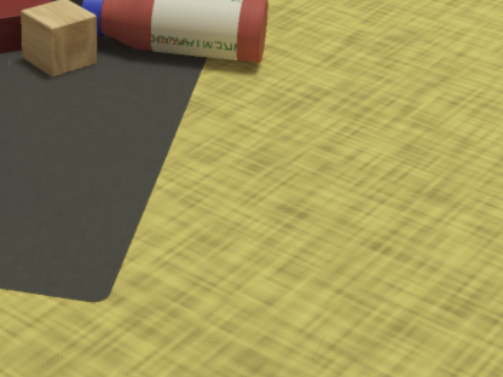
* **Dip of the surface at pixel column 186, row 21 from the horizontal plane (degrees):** 63
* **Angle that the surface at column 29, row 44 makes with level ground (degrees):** 90
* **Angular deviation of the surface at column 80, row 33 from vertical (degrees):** 0
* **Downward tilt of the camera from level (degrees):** 31
